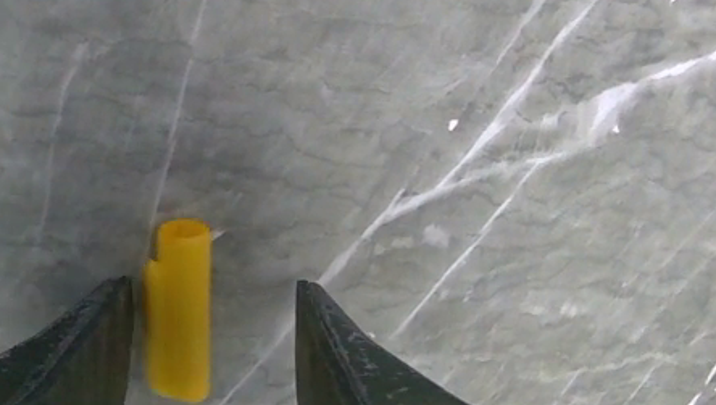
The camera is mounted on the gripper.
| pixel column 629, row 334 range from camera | 23.7cm. |
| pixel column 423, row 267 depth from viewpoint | 18.4cm. |
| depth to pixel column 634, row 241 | 21.9cm. |
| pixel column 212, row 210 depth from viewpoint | 14.9cm. |
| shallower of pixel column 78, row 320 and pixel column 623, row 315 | Pixel column 78, row 320. |
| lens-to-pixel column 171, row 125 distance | 13.7cm. |
